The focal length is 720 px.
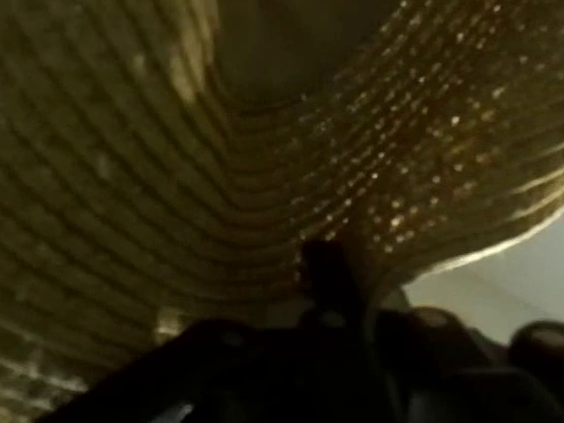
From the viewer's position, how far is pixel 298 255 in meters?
0.16

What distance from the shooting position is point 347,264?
0.492 ft

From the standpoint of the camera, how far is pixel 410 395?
0.12 meters

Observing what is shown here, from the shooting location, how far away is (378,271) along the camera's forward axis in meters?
0.15

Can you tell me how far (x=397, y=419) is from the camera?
0.315ft

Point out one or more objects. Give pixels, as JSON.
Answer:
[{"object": "hat", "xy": [13, 150]}]

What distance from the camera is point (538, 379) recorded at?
4.77 inches

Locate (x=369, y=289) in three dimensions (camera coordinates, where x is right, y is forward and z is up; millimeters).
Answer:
(17, 145, -15)

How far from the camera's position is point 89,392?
0.337 feet

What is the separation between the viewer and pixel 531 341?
0.12 metres
